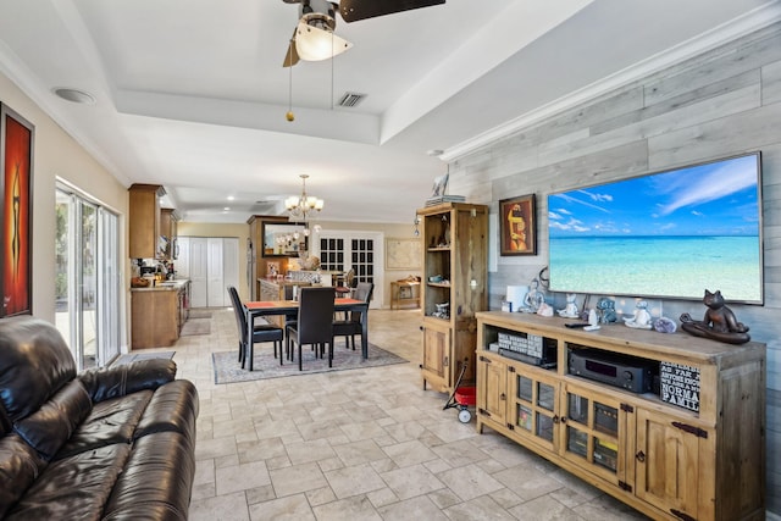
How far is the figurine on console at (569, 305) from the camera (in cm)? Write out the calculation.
Edge pixels: (568, 293), (568, 318)
Real size: about 16.4 cm
Apparent size = 318 - 293 = 25 px
Focal length: about 420 px
Distance from the camera = focal length * real size / apparent size = 420 * 16.4 / 25 = 275.5 cm
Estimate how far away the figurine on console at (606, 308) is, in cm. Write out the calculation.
Edge pixels: (606, 296), (606, 324)
Real size: about 16.8 cm
Apparent size = 324 - 296 = 28 px
Distance from the camera = focal length * real size / apparent size = 420 * 16.8 / 28 = 252.0 cm
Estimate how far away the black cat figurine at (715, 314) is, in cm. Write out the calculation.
Edge pixels: (680, 326), (748, 326)
Real size: about 31.4 cm
Apparent size = 748 - 680 = 68 px
Distance from the camera = focal length * real size / apparent size = 420 * 31.4 / 68 = 193.9 cm
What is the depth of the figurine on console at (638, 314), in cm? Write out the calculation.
Edge pixels: (638, 299), (638, 328)
Real size: about 16.6 cm
Apparent size = 328 - 299 = 29 px
Distance from the camera = focal length * real size / apparent size = 420 * 16.6 / 29 = 240.4 cm
